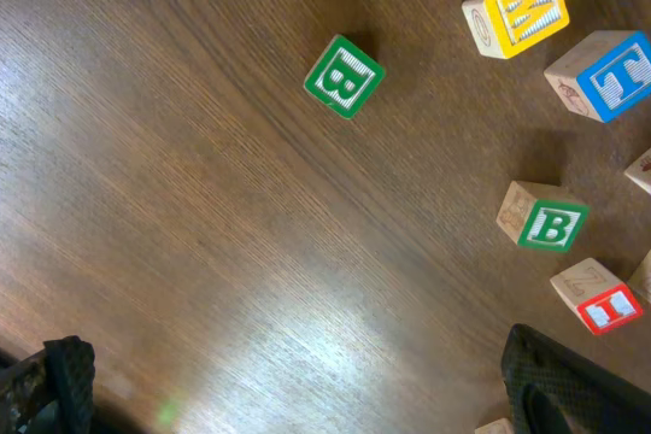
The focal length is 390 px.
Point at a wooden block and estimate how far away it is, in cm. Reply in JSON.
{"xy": [608, 72], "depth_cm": 18.1}
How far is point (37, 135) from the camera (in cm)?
25.0
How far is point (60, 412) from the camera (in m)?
0.076
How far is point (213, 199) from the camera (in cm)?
26.0
